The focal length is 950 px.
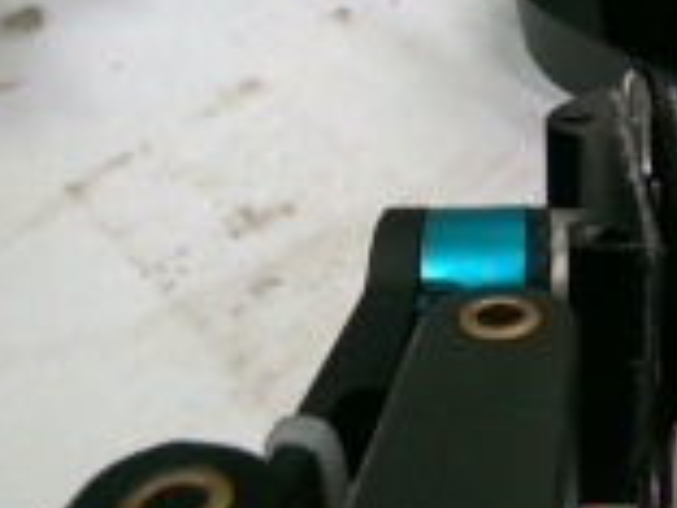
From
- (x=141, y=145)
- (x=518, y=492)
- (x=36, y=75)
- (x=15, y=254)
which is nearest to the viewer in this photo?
(x=518, y=492)

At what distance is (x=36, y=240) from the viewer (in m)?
0.329

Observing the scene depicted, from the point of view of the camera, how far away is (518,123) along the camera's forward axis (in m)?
0.296

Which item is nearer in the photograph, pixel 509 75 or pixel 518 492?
pixel 518 492

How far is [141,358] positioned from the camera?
0.902ft

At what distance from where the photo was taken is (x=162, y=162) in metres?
0.340

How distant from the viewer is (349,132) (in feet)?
1.052

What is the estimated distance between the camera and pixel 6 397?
281 mm

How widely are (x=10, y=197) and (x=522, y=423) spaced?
0.314m

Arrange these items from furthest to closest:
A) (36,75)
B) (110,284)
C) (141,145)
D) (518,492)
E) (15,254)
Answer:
(36,75), (141,145), (15,254), (110,284), (518,492)

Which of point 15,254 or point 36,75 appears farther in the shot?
point 36,75

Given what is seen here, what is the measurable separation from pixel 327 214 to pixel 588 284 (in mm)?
212

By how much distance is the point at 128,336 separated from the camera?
0.927ft

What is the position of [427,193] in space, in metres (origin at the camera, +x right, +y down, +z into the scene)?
(0.027, -0.018, 0.287)

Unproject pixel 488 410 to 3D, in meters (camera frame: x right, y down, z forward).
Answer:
(0.010, 0.011, 0.064)

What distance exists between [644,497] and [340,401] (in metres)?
0.034

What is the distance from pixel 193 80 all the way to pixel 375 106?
82 mm

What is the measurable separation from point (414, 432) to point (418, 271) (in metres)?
0.032

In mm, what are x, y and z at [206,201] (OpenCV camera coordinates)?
(-40, -17, 317)

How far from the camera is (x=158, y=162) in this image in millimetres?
341

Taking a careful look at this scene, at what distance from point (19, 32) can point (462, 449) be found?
0.425 m

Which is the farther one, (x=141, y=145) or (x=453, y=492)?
(x=141, y=145)

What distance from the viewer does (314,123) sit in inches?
13.02
